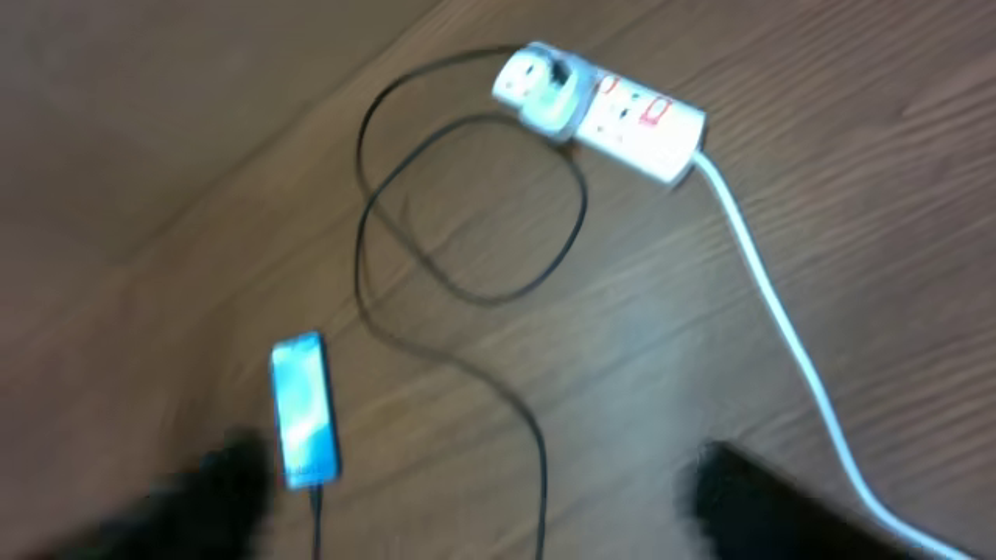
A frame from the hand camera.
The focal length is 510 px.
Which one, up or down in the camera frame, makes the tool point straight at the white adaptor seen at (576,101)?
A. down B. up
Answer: B. up
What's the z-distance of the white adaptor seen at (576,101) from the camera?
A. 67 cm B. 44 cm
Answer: B. 44 cm
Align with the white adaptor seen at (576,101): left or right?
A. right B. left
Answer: A. right
